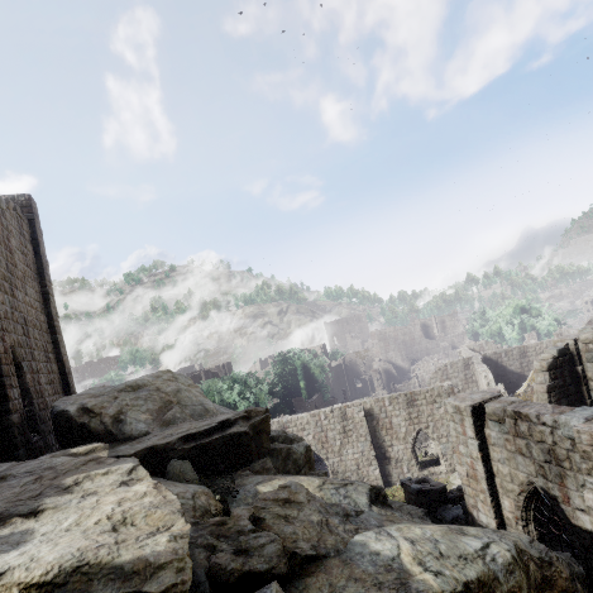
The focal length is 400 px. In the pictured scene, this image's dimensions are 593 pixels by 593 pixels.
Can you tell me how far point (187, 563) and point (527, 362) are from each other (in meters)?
37.9

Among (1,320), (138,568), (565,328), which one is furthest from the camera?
(565,328)

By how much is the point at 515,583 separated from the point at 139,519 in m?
5.31

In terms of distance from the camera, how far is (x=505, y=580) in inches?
214

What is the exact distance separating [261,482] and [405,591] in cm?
622

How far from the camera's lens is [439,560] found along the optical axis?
18.0ft

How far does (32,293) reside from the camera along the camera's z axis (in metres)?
19.0

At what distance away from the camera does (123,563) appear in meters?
3.84

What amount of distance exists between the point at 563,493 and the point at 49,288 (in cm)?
2273

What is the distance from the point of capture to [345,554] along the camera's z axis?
620cm

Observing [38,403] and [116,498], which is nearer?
[116,498]

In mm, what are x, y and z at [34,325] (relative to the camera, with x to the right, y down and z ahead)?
(-10787, 1307, 18175)

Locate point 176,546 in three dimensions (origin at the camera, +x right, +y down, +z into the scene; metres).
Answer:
(-1.15, 2.47, 4.01)

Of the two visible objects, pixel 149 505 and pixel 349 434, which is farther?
pixel 349 434

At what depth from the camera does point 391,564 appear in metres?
5.66

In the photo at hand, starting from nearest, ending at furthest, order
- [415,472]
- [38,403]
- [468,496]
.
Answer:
[468,496] < [38,403] < [415,472]

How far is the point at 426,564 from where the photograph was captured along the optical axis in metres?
5.43

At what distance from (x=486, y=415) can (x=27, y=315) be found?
690 inches

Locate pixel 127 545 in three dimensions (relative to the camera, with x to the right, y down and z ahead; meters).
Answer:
(-1.63, 2.46, 4.07)

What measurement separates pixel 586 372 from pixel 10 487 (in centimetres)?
2182

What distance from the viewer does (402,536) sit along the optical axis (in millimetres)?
6408

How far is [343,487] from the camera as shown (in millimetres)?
9597

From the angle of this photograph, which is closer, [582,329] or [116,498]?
[116,498]
